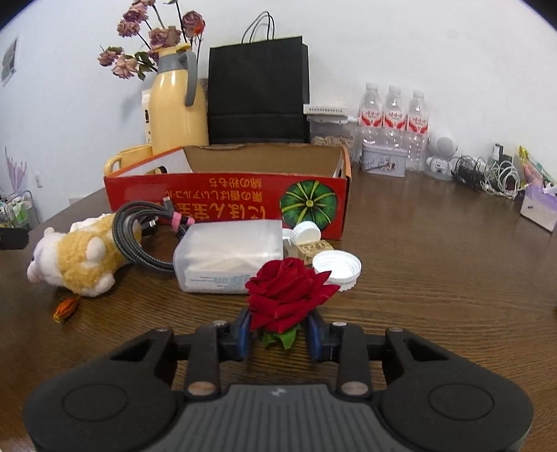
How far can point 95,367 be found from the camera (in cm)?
5.1

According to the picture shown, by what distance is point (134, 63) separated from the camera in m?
0.505

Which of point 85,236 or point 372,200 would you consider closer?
point 85,236

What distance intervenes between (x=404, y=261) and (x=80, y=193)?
138.8 centimetres

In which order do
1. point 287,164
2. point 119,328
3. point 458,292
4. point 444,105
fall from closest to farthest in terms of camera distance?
point 119,328, point 458,292, point 287,164, point 444,105

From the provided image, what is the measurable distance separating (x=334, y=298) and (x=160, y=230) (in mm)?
230

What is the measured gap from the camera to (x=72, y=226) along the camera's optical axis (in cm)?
27.0

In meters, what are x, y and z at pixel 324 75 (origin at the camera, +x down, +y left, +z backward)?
(-0.411, -0.122, -0.616)

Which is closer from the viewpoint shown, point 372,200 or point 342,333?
point 342,333

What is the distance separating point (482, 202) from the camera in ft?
1.420

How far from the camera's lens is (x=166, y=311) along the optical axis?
7.13 inches

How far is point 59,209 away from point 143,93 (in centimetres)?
109.3

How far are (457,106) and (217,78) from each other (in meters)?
0.648

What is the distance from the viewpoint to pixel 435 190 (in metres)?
0.476

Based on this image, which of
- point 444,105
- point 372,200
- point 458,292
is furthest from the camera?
point 444,105

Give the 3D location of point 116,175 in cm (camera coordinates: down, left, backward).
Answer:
(-8.0, 23.9, -33.0)

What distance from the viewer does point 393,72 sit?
0.561m

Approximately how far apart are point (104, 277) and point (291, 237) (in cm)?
17.8

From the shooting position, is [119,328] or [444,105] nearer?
[119,328]

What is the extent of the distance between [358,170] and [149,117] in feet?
1.651

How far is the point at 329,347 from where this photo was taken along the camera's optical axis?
0.295ft

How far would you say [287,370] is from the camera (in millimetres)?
136

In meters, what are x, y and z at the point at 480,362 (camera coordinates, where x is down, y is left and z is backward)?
(0.091, -0.143, -0.123)
